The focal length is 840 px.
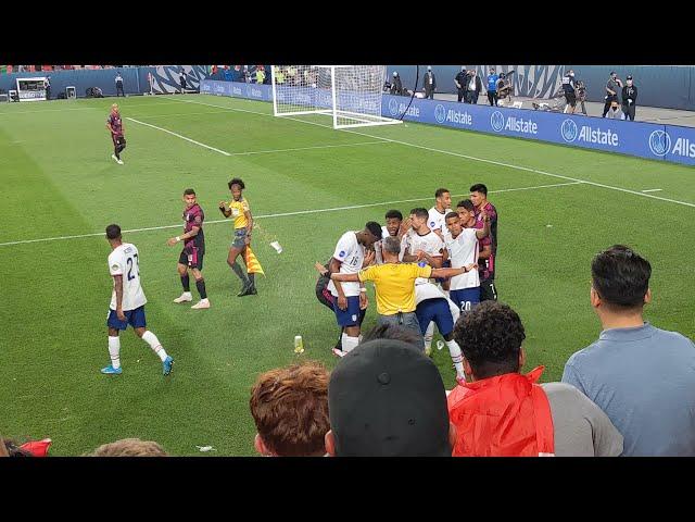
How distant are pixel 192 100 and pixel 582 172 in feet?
122

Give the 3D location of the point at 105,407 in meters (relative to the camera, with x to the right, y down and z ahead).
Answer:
(-2.67, 1.61, 9.23)

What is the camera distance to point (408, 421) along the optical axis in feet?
6.73

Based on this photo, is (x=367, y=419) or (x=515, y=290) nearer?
(x=367, y=419)

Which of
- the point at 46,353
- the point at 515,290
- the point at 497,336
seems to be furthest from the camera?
the point at 515,290

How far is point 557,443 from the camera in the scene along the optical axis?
10.2 ft

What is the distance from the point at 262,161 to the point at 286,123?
1129cm

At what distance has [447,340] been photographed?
973 centimetres

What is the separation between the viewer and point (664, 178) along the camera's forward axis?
21.2 metres

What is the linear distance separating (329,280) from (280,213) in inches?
363

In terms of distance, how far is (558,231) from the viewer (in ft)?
54.3

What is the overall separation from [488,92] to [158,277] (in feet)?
89.6

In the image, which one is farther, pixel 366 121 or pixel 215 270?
pixel 366 121

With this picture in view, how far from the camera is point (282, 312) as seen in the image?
40.8ft

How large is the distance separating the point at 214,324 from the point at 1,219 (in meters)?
10.5

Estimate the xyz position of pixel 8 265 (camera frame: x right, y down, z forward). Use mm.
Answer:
(-6326, 91, 15586)

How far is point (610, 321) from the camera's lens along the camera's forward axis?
160 inches

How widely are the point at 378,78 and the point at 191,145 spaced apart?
824 cm

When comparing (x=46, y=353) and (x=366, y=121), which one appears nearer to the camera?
(x=46, y=353)

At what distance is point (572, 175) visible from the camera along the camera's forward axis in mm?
22469

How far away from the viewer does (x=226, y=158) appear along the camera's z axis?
28578mm

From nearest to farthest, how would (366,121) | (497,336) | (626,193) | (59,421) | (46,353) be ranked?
1. (497,336)
2. (59,421)
3. (46,353)
4. (626,193)
5. (366,121)

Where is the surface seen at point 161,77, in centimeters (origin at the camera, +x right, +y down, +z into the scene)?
(-1409, -1384, 6325)
